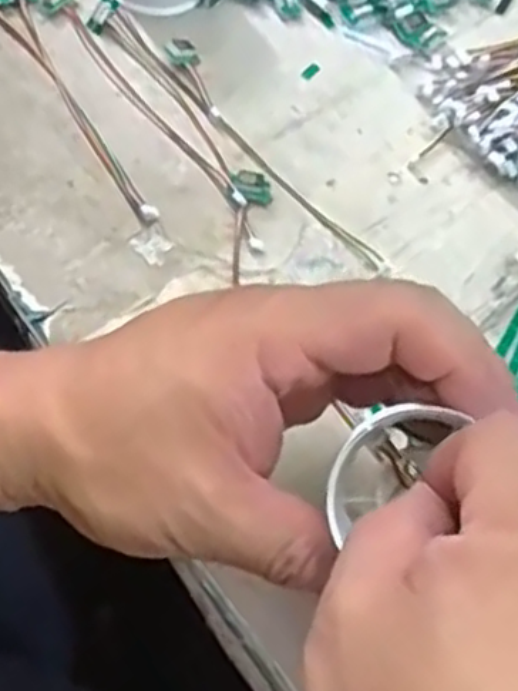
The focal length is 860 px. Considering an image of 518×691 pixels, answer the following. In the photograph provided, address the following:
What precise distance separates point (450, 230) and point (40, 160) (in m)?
0.20

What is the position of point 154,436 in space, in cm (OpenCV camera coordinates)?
(-2.9, 2.5, 23.3)

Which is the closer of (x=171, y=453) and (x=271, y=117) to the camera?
(x=171, y=453)

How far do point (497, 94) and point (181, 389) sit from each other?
273mm

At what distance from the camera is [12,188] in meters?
0.39

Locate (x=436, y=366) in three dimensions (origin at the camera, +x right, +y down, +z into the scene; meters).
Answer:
(0.047, 0.006, 0.235)

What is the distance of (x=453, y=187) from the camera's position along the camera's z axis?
1.396 ft

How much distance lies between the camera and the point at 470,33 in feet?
1.53

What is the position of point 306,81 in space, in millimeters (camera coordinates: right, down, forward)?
(24, -135, 439)

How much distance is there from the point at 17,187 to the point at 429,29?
0.23 m

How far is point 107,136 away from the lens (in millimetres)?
409

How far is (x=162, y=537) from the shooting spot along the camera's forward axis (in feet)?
0.80

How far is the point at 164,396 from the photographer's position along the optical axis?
233 millimetres

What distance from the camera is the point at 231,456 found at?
23.6cm

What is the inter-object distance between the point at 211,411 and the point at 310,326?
35mm

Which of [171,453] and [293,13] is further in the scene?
[293,13]

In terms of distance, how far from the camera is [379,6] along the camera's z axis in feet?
1.51

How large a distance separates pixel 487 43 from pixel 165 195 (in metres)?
0.20

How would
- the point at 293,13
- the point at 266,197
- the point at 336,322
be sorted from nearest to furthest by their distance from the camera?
the point at 336,322 < the point at 266,197 < the point at 293,13

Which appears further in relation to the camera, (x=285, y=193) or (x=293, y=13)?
(x=293, y=13)

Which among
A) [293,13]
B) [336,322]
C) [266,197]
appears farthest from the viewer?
[293,13]

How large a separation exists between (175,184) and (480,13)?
0.20m

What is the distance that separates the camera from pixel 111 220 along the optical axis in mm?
387
